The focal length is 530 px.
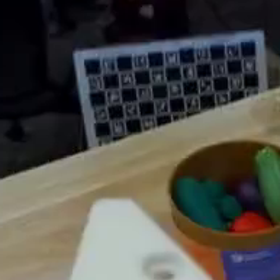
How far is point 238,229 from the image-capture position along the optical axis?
0.484 m

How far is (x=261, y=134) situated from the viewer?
715mm

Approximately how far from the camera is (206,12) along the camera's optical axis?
3.308 metres

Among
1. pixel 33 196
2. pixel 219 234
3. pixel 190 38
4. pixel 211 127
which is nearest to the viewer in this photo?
pixel 219 234

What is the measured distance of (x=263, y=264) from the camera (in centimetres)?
46.0

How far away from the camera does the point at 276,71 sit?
2.394m

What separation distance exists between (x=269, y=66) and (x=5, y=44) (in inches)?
47.43

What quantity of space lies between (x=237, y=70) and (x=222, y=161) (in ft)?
4.028

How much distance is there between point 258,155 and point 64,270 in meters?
0.236

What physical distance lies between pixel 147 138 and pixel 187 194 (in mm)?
255

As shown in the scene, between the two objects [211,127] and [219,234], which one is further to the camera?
[211,127]

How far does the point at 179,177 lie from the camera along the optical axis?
52.3cm

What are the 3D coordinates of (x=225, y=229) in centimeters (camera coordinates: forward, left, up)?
(48.4, -7.9, -8.3)

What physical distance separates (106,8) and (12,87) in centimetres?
190.3

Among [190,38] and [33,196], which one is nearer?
[33,196]

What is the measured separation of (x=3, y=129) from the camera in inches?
101.17

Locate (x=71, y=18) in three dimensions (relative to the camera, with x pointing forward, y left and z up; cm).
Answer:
(349.4, 42.1, 77.9)

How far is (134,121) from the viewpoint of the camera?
5.887 feet

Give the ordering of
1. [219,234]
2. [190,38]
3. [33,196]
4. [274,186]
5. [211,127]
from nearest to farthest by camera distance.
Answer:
[219,234] < [274,186] < [33,196] < [211,127] < [190,38]

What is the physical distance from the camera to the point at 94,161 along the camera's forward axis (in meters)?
0.723

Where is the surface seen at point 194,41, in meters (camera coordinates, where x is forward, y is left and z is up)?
(1.712, -0.181, 0.321)

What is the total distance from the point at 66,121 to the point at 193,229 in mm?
2132

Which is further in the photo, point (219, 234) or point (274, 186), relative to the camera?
point (274, 186)
